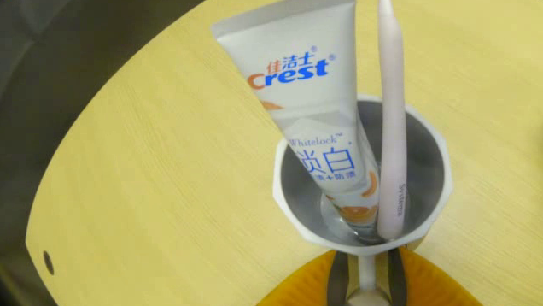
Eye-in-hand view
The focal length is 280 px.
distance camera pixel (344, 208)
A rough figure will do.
about 12 centimetres
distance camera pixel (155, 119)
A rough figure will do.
about 35 centimetres
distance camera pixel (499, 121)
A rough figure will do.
about 19 centimetres
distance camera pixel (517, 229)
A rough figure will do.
about 15 centimetres
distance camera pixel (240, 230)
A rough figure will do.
about 24 centimetres
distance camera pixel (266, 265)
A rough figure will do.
about 22 centimetres
